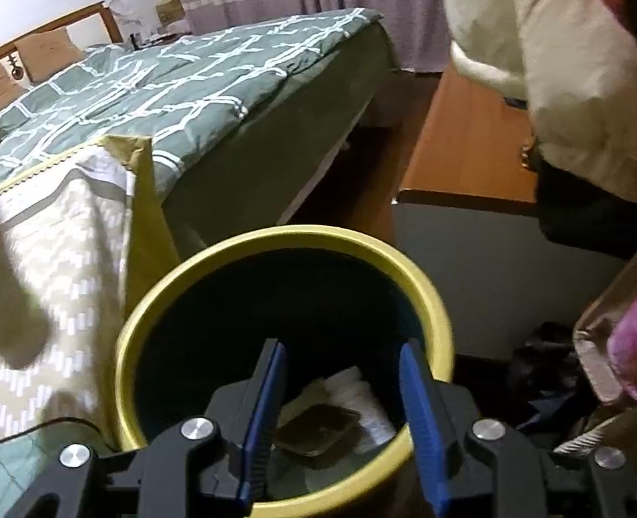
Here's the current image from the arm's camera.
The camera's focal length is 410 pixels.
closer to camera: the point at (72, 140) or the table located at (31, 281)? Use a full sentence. For the point at (72, 140) versus the table located at (31, 281), closer to the camera is the table located at (31, 281).
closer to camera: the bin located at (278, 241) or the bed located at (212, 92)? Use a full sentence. For the bin located at (278, 241) versus the bed located at (212, 92), closer to the camera is the bin.
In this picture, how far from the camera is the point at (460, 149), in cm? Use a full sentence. Looking through the camera, the point at (460, 149) is about 65 cm away.
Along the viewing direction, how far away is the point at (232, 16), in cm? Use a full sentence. Relative to the camera, the point at (232, 16) sits at a depth of 281 cm.
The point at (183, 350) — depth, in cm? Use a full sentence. In this image, the depth of the point at (183, 350) is roughly 33 cm.
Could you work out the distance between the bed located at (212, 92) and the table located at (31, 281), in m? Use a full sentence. The direct distance between the bed located at (212, 92) and the table located at (31, 281) works out to 0.95 m.
